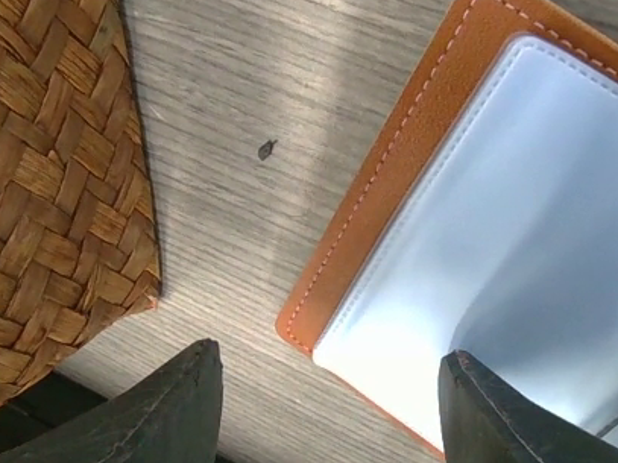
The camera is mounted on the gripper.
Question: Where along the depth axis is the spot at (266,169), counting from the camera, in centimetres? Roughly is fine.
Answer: Around 16 centimetres.

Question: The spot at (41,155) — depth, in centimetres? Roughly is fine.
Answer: The depth is 14 centimetres.

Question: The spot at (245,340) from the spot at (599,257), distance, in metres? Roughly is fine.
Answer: It's about 0.10 metres.

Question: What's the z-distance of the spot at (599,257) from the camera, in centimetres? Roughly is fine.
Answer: I'd say 13 centimetres.

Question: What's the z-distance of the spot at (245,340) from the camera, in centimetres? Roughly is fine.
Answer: It's about 19 centimetres away.

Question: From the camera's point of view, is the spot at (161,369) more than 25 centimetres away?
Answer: No

